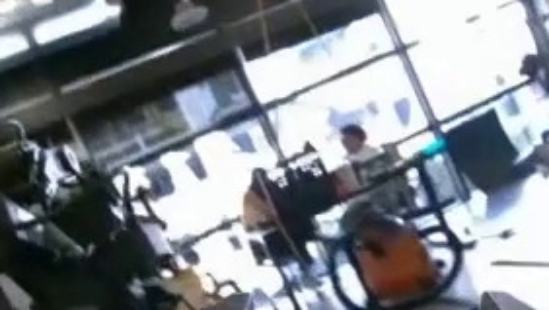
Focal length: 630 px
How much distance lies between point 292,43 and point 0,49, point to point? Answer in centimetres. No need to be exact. 185 centimetres
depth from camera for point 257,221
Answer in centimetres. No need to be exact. 369 centimetres
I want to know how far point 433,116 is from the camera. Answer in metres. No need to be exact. 4.48 metres
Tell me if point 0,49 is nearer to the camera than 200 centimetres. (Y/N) N
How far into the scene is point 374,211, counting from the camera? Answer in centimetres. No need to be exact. 330 centimetres
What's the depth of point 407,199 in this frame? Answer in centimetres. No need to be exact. 359 centimetres
